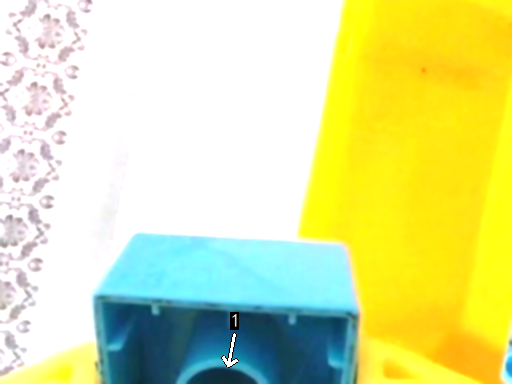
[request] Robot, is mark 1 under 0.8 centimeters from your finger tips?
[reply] no
